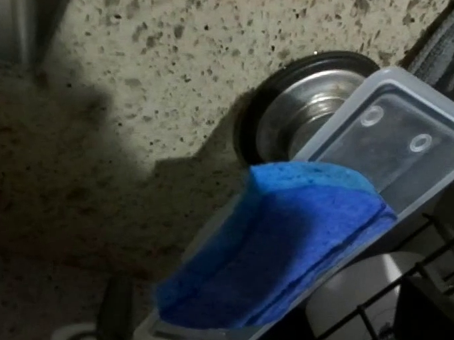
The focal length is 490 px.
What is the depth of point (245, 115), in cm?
26.6
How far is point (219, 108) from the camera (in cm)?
26.1
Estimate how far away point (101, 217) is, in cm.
30.9
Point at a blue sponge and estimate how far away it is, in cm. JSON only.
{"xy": [311, 211], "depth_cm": 20.1}
